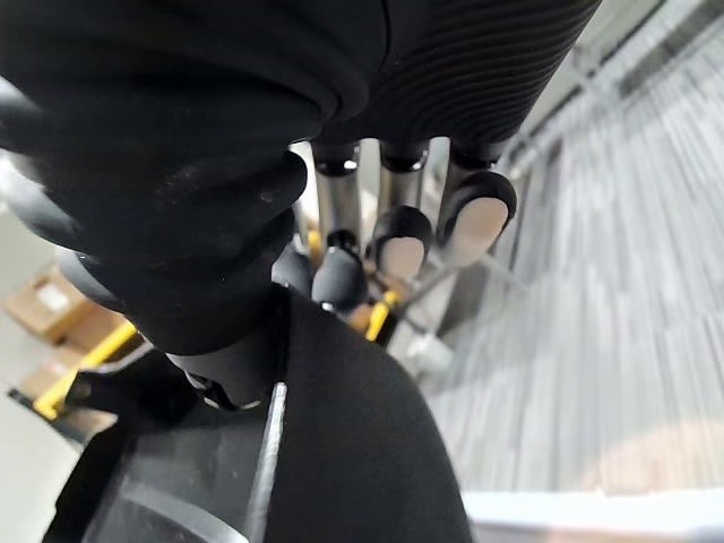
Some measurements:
Operator: Depth to the spot at [427, 109], please. [mm]
Robot: 83 millimeters.
Operator: Depth to the spot at [463, 61], please. [mm]
Robot: 71 millimeters.
Operator: Depth to the spot at [494, 442], please. [mm]
Robot: 1043 millimeters.
Operator: Depth to the spot at [307, 58], please. [mm]
Robot: 49 millimeters.
Operator: Depth to the spot at [398, 114], please. [mm]
Robot: 84 millimeters.
Operator: Depth to the spot at [575, 311], please. [mm]
Robot: 1089 millimeters.
Operator: Estimate how far from the lens the spot at [614, 405] is. [mm]
Robot: 792 millimeters.
Operator: The spot at [307, 58] and the spot at [427, 109]: distance? [mm]
Robot: 43 millimeters.
